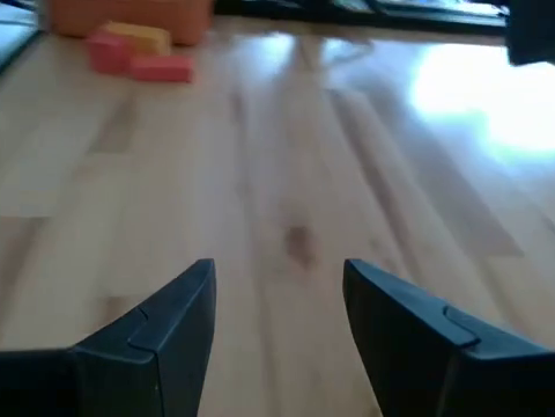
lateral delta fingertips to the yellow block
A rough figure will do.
left by 11 cm

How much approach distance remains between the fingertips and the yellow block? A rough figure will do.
33 cm

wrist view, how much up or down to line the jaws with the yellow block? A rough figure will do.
up by 8 cm

